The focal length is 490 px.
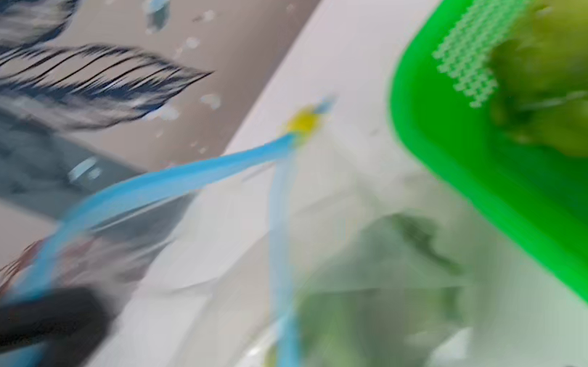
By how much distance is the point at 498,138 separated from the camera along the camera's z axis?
380mm

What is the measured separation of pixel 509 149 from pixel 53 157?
489 mm

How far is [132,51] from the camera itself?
608 millimetres

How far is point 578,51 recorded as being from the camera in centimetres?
26.5

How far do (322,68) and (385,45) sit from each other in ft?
0.284

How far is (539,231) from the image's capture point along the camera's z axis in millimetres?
247

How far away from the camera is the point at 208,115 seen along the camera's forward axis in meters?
0.689

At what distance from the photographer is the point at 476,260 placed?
365 millimetres

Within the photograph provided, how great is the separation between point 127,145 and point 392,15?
350 mm

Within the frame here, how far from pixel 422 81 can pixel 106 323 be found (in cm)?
26.5

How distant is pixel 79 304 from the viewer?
0.169 meters

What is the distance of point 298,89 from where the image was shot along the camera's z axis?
1.950 ft

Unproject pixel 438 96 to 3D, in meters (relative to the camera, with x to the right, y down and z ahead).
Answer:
(0.113, -0.063, 0.363)

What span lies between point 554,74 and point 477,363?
0.196 meters

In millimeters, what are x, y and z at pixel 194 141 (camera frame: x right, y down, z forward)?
(-123, -56, 692)

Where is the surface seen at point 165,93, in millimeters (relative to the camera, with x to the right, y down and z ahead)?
(-151, -107, 647)

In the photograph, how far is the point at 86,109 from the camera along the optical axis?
0.608 metres

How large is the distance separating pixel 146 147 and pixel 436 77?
1.357ft
